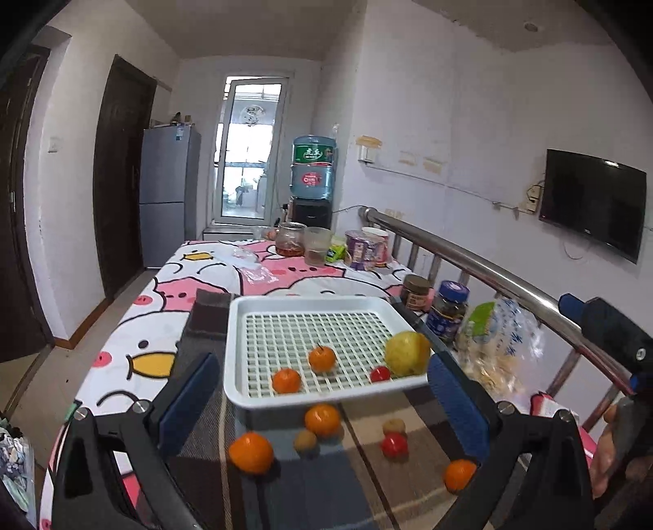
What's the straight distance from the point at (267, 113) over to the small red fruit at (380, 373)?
123.1 inches

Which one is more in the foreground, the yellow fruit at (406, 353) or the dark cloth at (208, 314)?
the yellow fruit

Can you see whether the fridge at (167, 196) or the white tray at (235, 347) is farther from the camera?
the fridge

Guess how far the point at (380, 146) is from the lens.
47.8 inches

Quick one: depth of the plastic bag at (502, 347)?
12.4 inches

